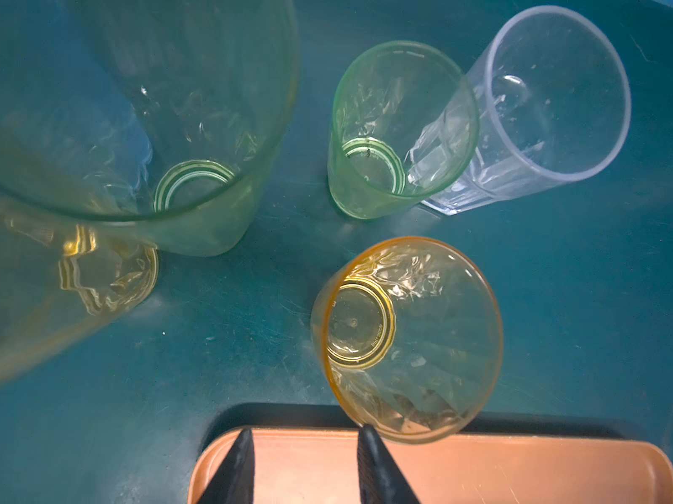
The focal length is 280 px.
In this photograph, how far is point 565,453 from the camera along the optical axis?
241 millimetres

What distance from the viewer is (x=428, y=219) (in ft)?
0.777

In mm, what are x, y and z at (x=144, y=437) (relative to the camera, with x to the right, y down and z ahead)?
(-126, 113, 163)

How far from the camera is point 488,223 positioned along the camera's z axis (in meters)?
0.250

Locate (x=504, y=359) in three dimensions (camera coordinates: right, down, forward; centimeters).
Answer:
(13.4, 8.2, 23.9)

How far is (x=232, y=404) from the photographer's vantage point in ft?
0.591

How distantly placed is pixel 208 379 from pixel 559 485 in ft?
0.949

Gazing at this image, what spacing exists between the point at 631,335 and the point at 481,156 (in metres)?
0.238

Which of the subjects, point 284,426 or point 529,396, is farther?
point 529,396

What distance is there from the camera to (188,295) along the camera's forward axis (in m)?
0.182

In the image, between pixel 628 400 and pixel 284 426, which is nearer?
pixel 284 426

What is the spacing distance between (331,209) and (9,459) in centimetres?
25.8

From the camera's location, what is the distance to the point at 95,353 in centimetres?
16.2

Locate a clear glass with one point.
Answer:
[539,100]

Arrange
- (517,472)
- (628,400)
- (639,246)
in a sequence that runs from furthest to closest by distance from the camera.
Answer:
(639,246) > (628,400) > (517,472)

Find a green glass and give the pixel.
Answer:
[399, 130]

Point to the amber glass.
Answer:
[409, 340]

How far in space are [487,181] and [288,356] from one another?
0.536 ft

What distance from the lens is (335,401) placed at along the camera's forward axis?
0.653 ft

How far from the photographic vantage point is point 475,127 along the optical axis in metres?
0.153
